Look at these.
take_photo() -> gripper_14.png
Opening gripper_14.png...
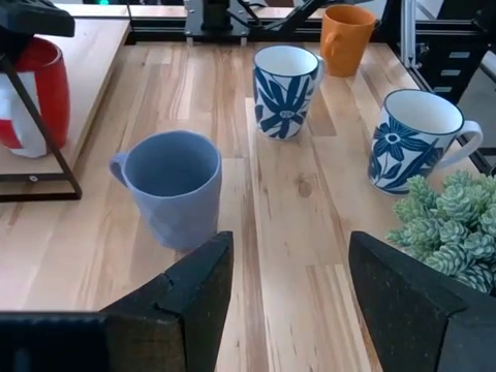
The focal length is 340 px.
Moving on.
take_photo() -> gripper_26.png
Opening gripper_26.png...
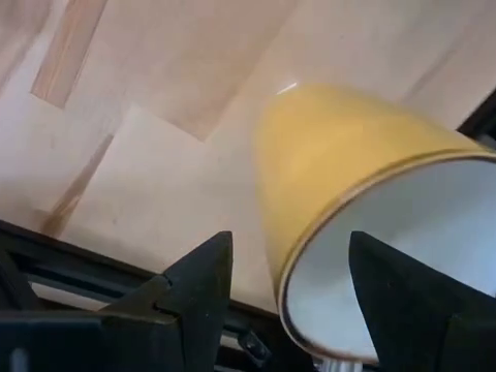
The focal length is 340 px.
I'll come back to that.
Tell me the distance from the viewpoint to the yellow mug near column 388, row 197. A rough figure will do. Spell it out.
ten centimetres
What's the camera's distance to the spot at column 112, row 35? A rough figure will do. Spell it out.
seventeen centimetres
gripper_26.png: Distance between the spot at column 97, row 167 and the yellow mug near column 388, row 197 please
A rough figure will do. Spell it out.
sixteen centimetres
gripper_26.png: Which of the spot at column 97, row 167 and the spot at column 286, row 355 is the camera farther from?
the spot at column 286, row 355
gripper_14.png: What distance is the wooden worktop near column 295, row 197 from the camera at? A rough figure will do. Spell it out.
forty-one centimetres
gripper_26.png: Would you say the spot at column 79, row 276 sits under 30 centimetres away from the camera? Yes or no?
yes
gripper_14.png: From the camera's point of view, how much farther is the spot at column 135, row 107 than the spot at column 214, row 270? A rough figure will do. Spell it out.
forty-five centimetres
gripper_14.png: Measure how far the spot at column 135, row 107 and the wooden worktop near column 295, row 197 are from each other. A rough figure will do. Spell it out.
thirty centimetres
